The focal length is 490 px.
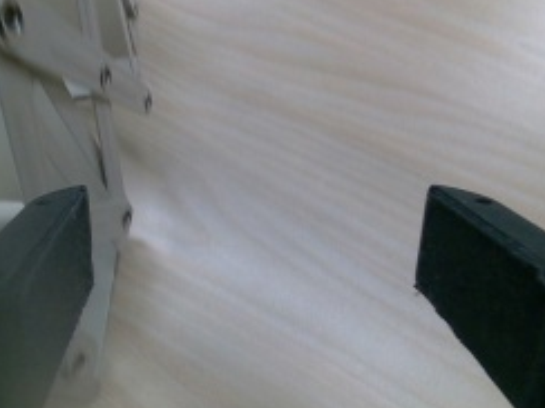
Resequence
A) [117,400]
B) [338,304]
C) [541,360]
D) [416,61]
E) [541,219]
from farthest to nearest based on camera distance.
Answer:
[416,61] > [541,219] > [338,304] > [117,400] > [541,360]

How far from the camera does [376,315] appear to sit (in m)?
0.224

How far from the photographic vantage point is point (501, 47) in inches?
11.28

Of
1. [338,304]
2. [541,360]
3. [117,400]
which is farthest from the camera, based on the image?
[338,304]

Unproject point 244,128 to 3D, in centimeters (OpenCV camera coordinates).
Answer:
(-1.5, -4.1, 25.8)

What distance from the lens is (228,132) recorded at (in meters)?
0.256

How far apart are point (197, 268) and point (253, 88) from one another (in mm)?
106

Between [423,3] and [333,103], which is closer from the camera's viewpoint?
[333,103]

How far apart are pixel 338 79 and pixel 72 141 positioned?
0.171 m

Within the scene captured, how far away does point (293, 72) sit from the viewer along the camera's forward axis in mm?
273

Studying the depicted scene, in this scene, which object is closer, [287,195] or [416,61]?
[287,195]

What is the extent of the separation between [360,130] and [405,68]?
0.049 meters

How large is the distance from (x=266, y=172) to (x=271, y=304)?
0.219ft

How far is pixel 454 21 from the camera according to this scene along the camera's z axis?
293 millimetres

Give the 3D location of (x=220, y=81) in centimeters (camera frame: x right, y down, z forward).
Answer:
(-3.0, -6.9, 26.8)

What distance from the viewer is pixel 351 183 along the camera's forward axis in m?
0.249

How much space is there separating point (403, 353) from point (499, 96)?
148mm

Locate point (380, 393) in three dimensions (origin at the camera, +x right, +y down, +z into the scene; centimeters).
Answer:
(4.4, 7.8, 21.1)

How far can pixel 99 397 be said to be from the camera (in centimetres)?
20.1

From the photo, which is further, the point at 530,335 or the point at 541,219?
the point at 541,219

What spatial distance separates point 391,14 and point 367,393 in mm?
210

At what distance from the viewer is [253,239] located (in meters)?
0.234

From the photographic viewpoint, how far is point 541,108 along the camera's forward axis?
271 mm
